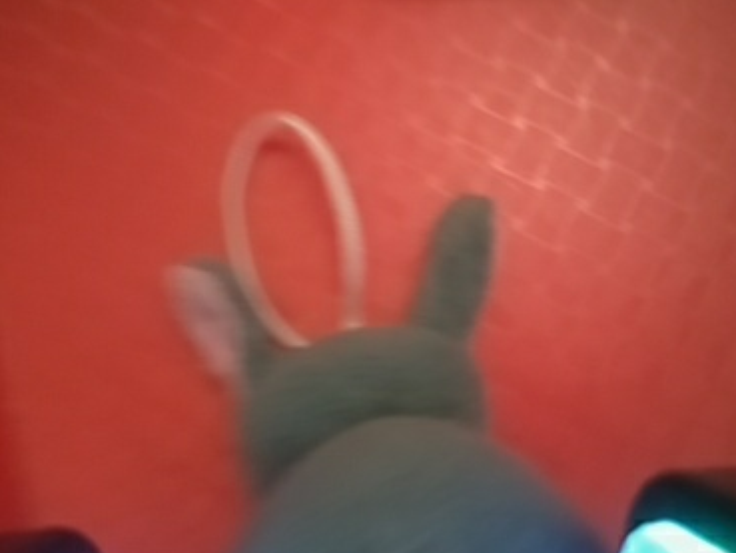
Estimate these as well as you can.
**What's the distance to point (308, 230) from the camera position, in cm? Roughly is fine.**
It's roughly 14 centimeters from the lens.

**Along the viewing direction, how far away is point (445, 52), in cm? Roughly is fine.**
14 centimeters.

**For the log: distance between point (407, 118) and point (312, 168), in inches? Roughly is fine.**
Approximately 1 inch.

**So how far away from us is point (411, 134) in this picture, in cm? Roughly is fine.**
About 14 centimeters from the camera.

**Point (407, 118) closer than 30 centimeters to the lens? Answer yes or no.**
Yes

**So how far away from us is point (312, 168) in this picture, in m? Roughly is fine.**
Depth: 0.14 meters.

